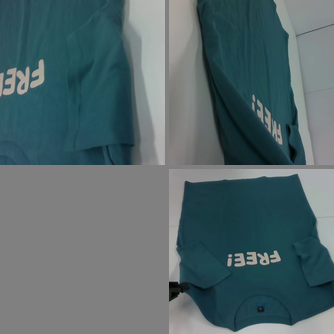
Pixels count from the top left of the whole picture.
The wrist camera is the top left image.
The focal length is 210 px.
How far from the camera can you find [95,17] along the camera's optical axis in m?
0.321

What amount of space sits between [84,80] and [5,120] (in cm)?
18.4

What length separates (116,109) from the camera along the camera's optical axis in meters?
0.247

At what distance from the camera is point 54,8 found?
394mm

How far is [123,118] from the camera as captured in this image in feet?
0.798

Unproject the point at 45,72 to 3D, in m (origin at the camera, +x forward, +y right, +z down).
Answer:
(0.358, -0.064, -0.016)

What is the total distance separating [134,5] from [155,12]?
0.112 ft

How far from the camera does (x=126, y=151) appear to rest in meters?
0.238

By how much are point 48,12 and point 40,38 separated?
0.179ft

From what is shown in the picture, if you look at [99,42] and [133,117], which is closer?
[133,117]

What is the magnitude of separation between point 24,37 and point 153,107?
296 mm

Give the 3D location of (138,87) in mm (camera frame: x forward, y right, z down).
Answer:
(257, 68, 6)

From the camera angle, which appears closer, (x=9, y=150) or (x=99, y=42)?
(x=99, y=42)

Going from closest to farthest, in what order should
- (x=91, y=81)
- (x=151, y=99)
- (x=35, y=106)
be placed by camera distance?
(x=151, y=99) < (x=91, y=81) < (x=35, y=106)

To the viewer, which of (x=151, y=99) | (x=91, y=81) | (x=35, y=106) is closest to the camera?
(x=151, y=99)

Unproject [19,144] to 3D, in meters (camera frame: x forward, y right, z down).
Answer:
(0.347, -0.106, 0.104)

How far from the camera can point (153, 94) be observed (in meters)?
0.244

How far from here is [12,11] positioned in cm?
48.3

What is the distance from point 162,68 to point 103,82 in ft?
0.233

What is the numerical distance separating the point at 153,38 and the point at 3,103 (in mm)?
293

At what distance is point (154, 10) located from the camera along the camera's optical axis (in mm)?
272

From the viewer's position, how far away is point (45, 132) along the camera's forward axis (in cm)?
31.9

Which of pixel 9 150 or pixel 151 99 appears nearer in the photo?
pixel 151 99
